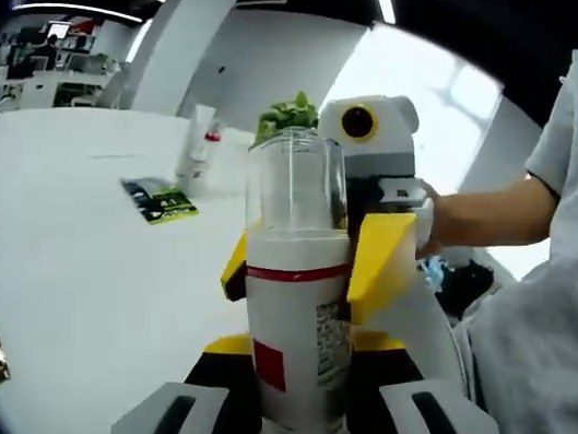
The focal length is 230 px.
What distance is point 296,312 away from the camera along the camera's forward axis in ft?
0.20

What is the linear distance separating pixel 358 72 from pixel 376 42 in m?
0.51

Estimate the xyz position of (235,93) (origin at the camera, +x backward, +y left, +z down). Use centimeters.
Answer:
(-283.4, 76.3, -170.9)

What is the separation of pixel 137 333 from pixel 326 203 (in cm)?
22.9

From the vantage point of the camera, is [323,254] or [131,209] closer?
[323,254]

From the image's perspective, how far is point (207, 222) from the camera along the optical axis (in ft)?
1.35

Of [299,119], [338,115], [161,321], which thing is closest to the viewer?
[338,115]

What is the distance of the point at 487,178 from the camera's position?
67.78 inches

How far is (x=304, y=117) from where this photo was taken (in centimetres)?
107.0

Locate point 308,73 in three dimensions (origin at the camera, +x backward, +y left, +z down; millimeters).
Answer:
(-2401, -208, -1724)

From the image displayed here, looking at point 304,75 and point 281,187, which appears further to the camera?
point 304,75

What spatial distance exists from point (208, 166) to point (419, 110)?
2377 mm

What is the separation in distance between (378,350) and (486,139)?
2715 millimetres

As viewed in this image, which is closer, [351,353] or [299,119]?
[351,353]

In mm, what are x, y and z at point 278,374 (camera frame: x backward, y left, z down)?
(-63, 4, 51)

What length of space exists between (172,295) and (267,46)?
132.37 inches

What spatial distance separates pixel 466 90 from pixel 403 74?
2.413 ft

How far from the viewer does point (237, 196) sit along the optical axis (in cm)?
57.5

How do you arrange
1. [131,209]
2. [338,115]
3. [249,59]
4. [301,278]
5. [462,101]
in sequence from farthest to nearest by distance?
1. [249,59]
2. [462,101]
3. [131,209]
4. [338,115]
5. [301,278]

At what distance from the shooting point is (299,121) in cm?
106.4

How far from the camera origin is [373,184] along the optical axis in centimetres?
15.8

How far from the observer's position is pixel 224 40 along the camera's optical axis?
2.80 m

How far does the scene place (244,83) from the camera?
2756 mm
